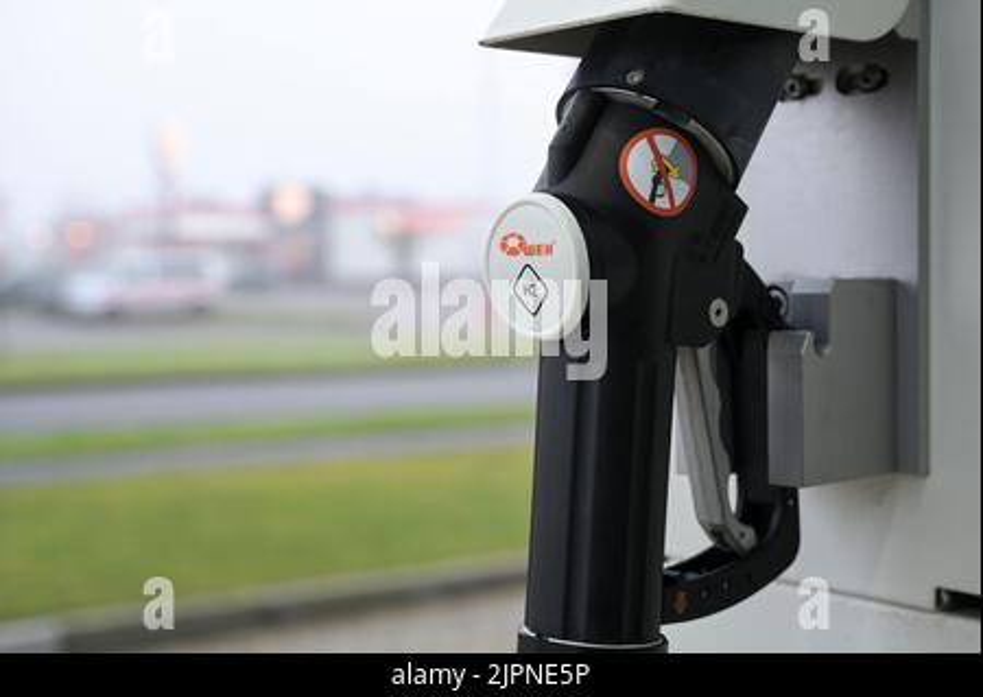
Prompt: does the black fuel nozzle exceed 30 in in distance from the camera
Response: Yep.

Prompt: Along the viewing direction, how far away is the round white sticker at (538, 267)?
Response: About 35.1 in.

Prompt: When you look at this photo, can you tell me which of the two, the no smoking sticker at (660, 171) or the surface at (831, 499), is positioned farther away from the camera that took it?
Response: The surface at (831, 499).

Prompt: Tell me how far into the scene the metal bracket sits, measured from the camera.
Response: About 40.2 in.

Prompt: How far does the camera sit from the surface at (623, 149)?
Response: About 35.3 in.

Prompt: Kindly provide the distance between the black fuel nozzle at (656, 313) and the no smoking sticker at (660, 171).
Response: About 2.5 in.

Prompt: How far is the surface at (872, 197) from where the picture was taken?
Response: About 41.6 in.

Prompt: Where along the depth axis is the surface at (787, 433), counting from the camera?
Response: About 39.6 in.

